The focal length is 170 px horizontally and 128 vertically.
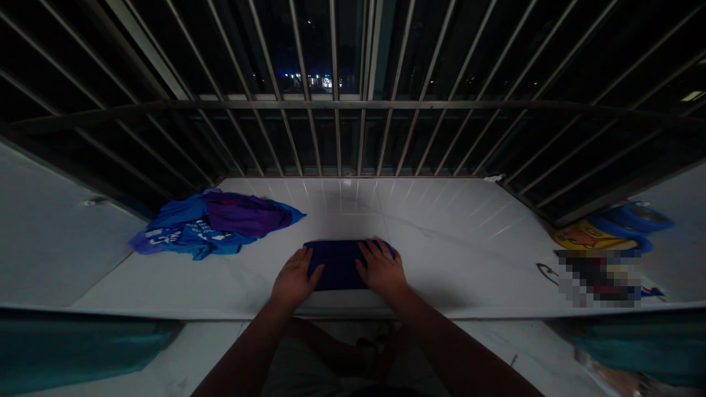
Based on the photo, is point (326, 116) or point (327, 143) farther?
point (327, 143)

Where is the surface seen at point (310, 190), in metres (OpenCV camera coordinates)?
(-0.223, -0.020, 1.021)

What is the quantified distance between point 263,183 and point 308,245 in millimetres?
635

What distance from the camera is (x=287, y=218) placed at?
653mm

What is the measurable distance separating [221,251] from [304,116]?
741mm

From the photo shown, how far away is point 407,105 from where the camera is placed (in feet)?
2.00

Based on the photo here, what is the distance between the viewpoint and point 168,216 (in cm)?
56.8

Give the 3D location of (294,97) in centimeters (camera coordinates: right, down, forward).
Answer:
(-19.3, -46.0, 62.1)

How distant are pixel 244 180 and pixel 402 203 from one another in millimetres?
948

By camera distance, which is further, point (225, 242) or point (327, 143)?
point (327, 143)

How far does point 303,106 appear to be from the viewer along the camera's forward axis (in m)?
0.61

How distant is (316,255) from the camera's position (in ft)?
1.72

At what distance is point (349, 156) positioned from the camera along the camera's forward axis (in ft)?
2.99

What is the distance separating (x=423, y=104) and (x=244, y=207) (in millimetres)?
800

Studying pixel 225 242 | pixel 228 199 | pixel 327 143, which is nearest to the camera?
pixel 225 242

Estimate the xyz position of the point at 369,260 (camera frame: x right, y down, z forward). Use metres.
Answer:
(0.061, 0.248, 0.477)

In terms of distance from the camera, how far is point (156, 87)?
0.55 meters

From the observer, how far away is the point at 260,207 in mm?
630

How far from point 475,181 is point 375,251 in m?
0.79

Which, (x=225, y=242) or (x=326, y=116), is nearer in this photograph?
(x=225, y=242)

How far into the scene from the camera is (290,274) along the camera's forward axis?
43.8 cm

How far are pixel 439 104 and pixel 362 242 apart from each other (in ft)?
2.26

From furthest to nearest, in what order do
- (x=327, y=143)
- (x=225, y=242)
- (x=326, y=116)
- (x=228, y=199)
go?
(x=327, y=143), (x=326, y=116), (x=228, y=199), (x=225, y=242)
